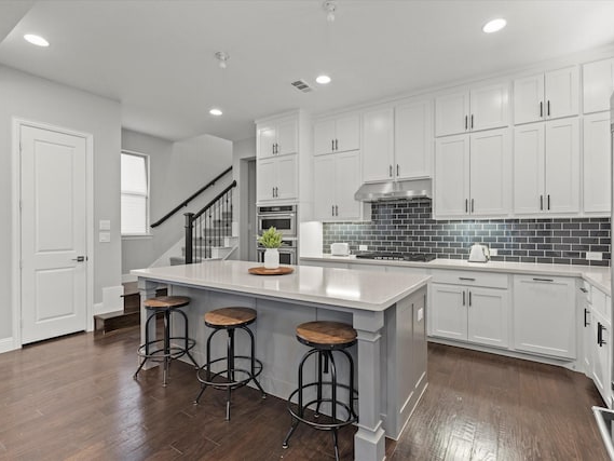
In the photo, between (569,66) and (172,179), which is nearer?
(569,66)

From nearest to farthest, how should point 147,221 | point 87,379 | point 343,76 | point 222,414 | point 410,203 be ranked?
point 222,414, point 87,379, point 343,76, point 410,203, point 147,221

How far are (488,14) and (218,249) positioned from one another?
5015mm

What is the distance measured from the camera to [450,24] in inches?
106

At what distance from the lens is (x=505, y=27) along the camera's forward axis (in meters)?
2.70

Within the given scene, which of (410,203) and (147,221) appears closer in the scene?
(410,203)

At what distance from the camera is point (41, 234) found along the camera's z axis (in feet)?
12.7

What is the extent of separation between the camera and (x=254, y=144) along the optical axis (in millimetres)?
6126

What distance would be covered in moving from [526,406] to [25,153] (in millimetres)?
5432

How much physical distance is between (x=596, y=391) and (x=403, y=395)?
175 centimetres

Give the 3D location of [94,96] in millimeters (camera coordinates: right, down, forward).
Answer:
(-2791, -1761, 4334)

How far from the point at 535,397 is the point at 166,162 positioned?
698 centimetres

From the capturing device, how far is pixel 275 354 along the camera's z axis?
2.57 metres

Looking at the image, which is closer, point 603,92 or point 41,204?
point 603,92

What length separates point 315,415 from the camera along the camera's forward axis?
229cm

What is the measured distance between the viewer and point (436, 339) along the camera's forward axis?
369 centimetres

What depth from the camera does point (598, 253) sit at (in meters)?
3.21

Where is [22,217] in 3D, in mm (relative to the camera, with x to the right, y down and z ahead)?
(-3171, -144, 3699)

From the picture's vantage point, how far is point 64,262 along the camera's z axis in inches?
160

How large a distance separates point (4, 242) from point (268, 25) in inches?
141

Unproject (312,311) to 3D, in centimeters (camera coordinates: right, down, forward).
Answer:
(4, 59, 235)

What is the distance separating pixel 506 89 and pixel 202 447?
4258 mm

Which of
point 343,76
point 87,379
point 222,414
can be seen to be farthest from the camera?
point 343,76
